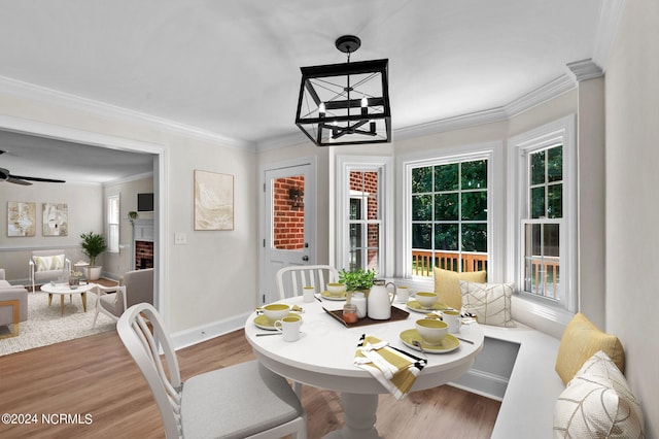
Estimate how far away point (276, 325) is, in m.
1.61
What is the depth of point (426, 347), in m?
1.37
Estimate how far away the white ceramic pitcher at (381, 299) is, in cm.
172.2
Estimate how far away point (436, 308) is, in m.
1.90
